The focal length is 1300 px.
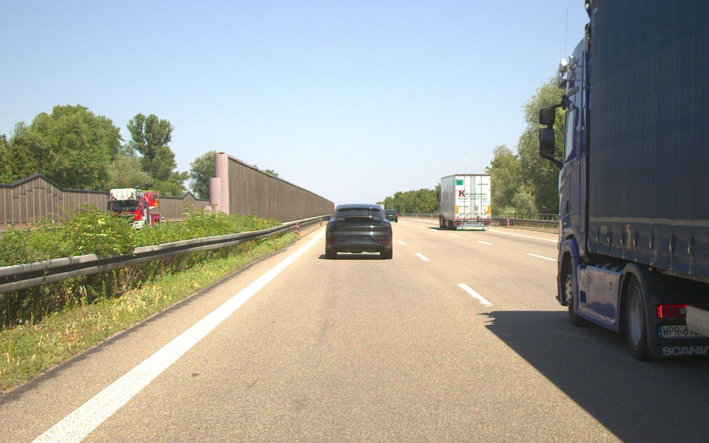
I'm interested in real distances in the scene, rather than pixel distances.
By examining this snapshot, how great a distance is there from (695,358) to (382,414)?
305 centimetres

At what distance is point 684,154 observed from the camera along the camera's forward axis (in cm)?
1115

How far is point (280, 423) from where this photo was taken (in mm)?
9103

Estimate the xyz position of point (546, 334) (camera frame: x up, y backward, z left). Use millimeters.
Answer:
(-1367, -15728, -2323)

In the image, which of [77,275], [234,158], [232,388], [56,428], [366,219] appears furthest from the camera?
[234,158]

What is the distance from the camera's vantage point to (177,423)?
9108 mm

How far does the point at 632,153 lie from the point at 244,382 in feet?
15.8

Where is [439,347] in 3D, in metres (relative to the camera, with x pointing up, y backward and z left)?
(-1.38, -14.24, -0.94)

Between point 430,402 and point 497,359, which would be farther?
point 497,359

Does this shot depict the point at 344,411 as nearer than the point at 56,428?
No

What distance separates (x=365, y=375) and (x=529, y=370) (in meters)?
1.61

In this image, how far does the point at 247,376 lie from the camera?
38.3ft

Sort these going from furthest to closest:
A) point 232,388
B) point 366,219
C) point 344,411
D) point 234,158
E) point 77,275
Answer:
point 234,158 > point 366,219 > point 77,275 > point 232,388 > point 344,411

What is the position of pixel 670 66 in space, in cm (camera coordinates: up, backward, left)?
(140, -1175, -287)

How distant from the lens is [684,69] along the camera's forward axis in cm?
1122

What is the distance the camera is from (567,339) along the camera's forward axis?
1505 centimetres

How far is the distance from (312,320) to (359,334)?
6.29ft

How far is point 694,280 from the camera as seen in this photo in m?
11.2

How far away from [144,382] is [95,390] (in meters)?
0.64

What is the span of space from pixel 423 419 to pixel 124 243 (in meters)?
11.6

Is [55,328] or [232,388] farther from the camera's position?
[55,328]

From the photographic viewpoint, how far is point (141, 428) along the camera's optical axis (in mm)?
8880

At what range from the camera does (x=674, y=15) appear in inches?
458
